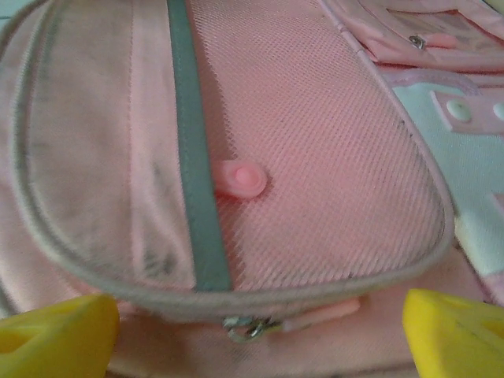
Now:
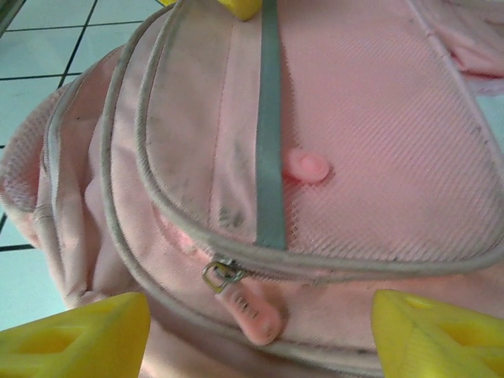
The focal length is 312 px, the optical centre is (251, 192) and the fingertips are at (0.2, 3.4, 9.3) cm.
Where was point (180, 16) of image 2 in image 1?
[62, 7]
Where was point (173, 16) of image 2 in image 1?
[53, 7]
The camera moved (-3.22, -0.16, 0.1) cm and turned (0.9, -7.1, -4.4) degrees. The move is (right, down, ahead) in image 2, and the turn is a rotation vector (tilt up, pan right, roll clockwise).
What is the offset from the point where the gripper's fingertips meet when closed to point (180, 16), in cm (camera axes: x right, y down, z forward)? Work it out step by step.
Same point in image 1: (62, 7)
Lens distortion: small
Without the rotation = (62, 7) rotated by (-0.9, 7.1, 4.4) degrees = (126, 13)
Shift in x = 126 − 180 = -54 px
Pixels from centre = 126 − 251 = -125 px
Depth = (focal length × move right − pixels from centre × move ahead) / shift = (312 × (-3.22) − (-125) × 0.1) / (-54) = (-1004.64 − (-12.5)) / (-54) = -992.14 / (-54) = 18.4 cm
Right of the camera = (x − centre x) × depth / focal length = (180 − 251) × 18.4 / 312 = -4.2 cm
Down from the camera = (y − centre y) × depth / focal length = (16 − 192) × 18.4 / 312 = -10.4 cm
Offset = (right, down, depth) − fingertips = (-4.2, -10.4, 18.4) − (0.2, 3.4, 9.3) = (-4.4, -13.8, 9.1) cm
Between the fingers? no
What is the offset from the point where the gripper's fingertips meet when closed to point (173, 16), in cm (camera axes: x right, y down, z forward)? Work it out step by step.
Same point in image 1: (53, 7)
Lens distortion: small
Without the rotation = (53, 7) rotated by (-0.9, 7.1, 4.4) degrees = (118, 13)
Shift in x = 118 − 173 = -55 px
Pixels from centre = 118 − 251 = -133 px
Depth = (focal length × move right − pixels from centre × move ahead) / shift = (312 × (-3.22) − (-133) × 0.1) / (-55) = (-1004.64 − (-13.3)) / (-55) = -991.34 / (-55) = 18.0 cm
Right of the camera = (x − centre x) × depth / focal length = (173 − 251) × 18.0 / 312 = -4.5 cm
Down from the camera = (y − centre y) × depth / focal length = (16 − 192) × 18.0 / 312 = -10.2 cm
Offset = (right, down, depth) − fingertips = (-4.5, -10.2, 18.0) − (0.2, 3.4, 9.3) = (-4.7, -13.6, 8.7) cm
Between the fingers? no
